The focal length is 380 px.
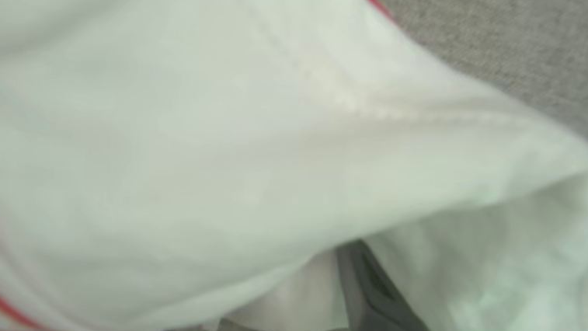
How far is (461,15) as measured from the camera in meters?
0.108

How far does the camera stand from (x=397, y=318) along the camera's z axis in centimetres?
7.8

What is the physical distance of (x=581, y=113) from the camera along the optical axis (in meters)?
0.113

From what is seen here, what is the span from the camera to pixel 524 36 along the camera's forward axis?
0.110 meters

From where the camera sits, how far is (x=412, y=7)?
10.6cm

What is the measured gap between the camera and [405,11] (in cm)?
10.6

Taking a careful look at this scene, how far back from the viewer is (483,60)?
0.358 ft

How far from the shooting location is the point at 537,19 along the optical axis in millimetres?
110

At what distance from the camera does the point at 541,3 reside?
110mm
